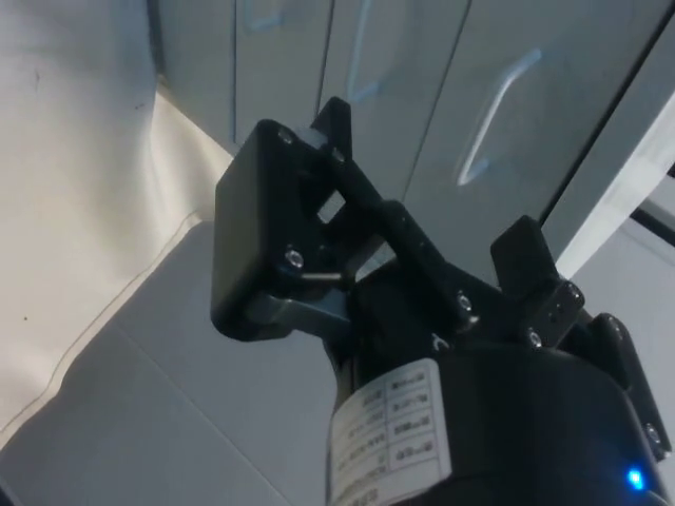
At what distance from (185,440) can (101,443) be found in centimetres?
18.0

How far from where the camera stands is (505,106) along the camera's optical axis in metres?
0.300

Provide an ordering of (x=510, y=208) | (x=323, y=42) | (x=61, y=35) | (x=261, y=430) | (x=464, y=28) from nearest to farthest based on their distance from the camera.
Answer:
(x=464, y=28)
(x=510, y=208)
(x=323, y=42)
(x=61, y=35)
(x=261, y=430)

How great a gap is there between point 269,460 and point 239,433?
0.080 m

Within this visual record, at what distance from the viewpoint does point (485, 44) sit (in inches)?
11.39

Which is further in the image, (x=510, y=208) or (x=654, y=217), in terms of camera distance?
(x=654, y=217)

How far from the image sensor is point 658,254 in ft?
3.988

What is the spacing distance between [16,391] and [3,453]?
86.0 centimetres

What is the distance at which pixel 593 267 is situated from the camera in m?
1.232

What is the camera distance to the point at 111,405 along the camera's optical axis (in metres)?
1.348

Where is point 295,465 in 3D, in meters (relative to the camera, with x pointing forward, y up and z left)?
(1.249, -0.391, 0.085)

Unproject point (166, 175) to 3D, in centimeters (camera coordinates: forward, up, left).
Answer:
(59.5, 8.2, 16.0)

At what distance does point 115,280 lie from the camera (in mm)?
654

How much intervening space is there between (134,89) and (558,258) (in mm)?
342

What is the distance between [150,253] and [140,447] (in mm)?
783

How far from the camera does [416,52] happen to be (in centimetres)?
31.9

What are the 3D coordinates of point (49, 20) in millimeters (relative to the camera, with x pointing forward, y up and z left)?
(417, 157, 187)

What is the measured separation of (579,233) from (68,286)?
18.70 inches

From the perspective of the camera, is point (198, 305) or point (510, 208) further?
point (198, 305)

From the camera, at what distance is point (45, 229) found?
1.765ft

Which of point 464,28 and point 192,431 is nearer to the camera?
point 464,28

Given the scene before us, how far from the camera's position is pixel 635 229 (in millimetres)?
1237

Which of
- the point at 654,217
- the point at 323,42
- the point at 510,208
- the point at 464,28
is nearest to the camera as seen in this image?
the point at 464,28
